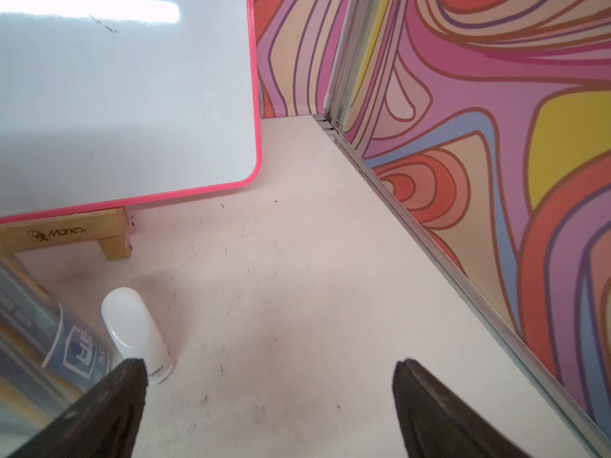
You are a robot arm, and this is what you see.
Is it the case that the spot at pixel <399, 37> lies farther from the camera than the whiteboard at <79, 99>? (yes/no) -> yes
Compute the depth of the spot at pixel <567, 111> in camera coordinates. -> The estimated depth of the spot at pixel <567, 111> from the camera is 24.4 centimetres.
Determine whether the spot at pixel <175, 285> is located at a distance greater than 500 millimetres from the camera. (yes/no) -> no
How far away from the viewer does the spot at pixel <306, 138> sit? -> From the viewpoint of this photo, the spot at pixel <306, 138> is 42.7 centimetres away.
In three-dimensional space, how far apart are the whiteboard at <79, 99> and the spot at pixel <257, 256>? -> The spot at pixel <257, 256> lies at a distance from the whiteboard at <79, 99> of about 18.2 centimetres.
